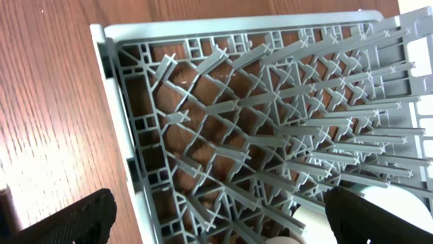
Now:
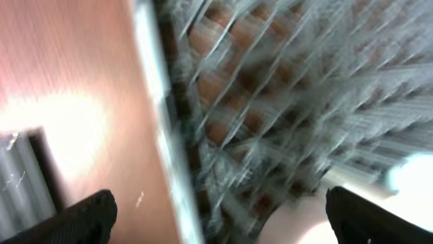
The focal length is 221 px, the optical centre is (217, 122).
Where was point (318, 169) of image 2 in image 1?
[289, 207]
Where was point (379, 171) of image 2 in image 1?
hidden
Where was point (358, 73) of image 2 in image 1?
[314, 115]
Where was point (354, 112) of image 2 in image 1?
[316, 150]
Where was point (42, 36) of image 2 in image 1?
[14, 102]
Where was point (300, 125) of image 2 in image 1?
[266, 166]
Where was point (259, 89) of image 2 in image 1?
[225, 136]
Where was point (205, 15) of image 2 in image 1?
[171, 75]
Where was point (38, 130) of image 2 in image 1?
[4, 192]
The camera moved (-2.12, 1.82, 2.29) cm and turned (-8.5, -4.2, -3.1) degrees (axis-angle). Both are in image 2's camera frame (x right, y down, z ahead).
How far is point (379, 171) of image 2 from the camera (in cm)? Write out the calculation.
Match in image 1: hidden, so can't triangulate
Depth ≈ 33.8 cm
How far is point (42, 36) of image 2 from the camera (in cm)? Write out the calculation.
Match in image 1: (14, 102)
Lens distortion: small
Corrected for the turn = (14, 102) rotated by (8.5, 4.2, 3.1) degrees = (39, 60)
Parallax in y = 60 - 36 = 24 px
Pixels from centre = 60 - 122 = -62 px
Depth = (focal length * move down - pixels from centre * move ahead) / parallax = (221 * 1.82 - (-62) * 2.29) / 24 = (402.22 - (-141.98)) / 24 = 544.2 / 24 = 22.7 cm
